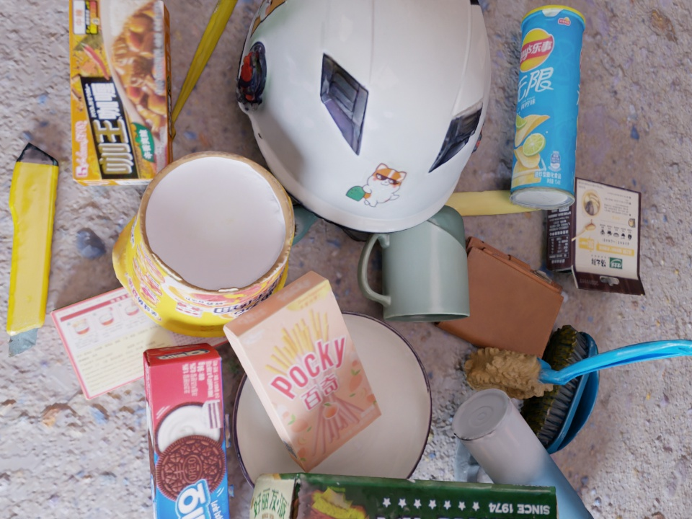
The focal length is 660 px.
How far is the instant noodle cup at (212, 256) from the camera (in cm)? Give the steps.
Opposite edges: (204, 151), (203, 337)
Physical size parallel to the image plane: about 14.5 cm
Apparent size = sqrt((204 - 203)^2 + (337 - 151)^2) = 186 px
Depth = focal length * physical size / apparent size = 660 * 14.5 / 186 = 51.5 cm
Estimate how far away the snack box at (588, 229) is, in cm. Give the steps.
Opposite edges: (594, 181), (594, 290)
Physical size parallel to the image plane: about 12.5 cm
Apparent size = 290 - 181 = 109 px
Depth = focal length * physical size / apparent size = 660 * 12.5 / 109 = 75.7 cm
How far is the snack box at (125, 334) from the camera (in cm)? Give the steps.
Opposite edges: (85, 398), (225, 339)
Physical size parallel to the image plane: about 12.9 cm
Apparent size = sqrt((225 - 85)^2 + (398 - 339)^2) = 152 px
Depth = focal length * physical size / apparent size = 660 * 12.9 / 152 = 56.0 cm
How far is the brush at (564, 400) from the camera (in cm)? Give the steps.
Opposite edges: (589, 334), (543, 445)
Physical size parallel to the image plane: about 13.2 cm
Apparent size = sqrt((589 - 543)^2 + (445 - 334)^2) = 120 px
Depth = focal length * physical size / apparent size = 660 * 13.2 / 120 = 72.6 cm
